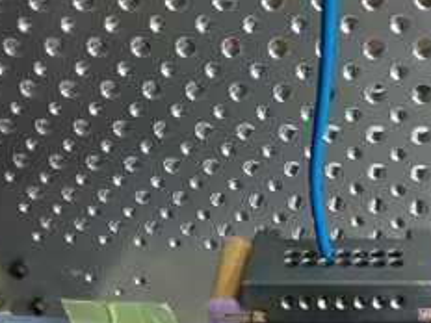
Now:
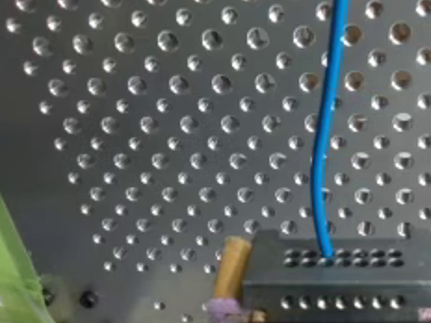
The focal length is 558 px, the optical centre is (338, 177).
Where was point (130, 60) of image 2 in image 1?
[48, 20]
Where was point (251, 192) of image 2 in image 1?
[180, 162]
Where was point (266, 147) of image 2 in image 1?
[193, 116]
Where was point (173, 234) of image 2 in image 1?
[102, 205]
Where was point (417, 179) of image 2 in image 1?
[346, 152]
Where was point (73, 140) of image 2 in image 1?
out of view
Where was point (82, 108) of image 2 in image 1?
[1, 70]
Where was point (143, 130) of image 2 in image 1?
[65, 95]
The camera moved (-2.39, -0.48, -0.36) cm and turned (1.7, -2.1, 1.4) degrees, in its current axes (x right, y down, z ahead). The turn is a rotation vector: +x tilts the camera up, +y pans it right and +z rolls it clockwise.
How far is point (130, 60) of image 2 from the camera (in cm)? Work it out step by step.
Same point in image 1: (48, 20)
Lens distortion: small
Corrected for the turn = (48, 20) rotated by (-1.7, 2.1, -1.4) degrees = (72, 47)
Parallax in x = 72 − 130 = -58 px
Pixels from centre = 72 − 338 = -266 px
Depth = (focal length × move right − pixels from centre × move ahead) ÷ parallax = (558 × (-2.39) − (-266) × (-0.36)) ÷ (-58) = (-1333.62 − 95.76) ÷ (-58) = -1429.38 ÷ (-58) = 24.6 cm
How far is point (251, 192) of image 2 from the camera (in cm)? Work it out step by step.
Same point in image 1: (180, 162)
Lens distortion: small
Corrected for the turn = (180, 162) rotated by (-1.7, 2.1, -1.4) degrees = (202, 182)
Parallax in x = 202 − 251 = -49 px
Pixels from centre = 202 − 338 = -136 px
Depth = (focal length × move right − pixels from centre × move ahead) ÷ parallax = (558 × (-2.39) − (-136) × (-0.36)) ÷ (-49) = (-1333.62 − 48.96) ÷ (-49) = -1382.58 ÷ (-49) = 28.2 cm
